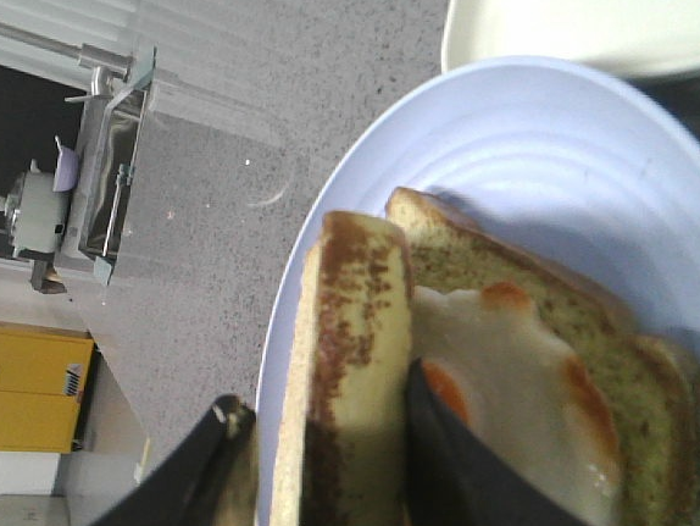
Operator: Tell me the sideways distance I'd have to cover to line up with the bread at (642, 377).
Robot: Right by 0.067 m.
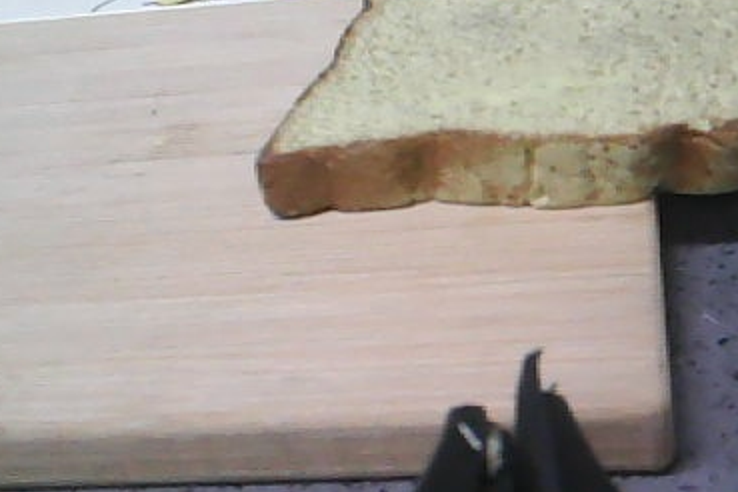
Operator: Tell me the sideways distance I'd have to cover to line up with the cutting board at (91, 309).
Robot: Left by 0.097 m.
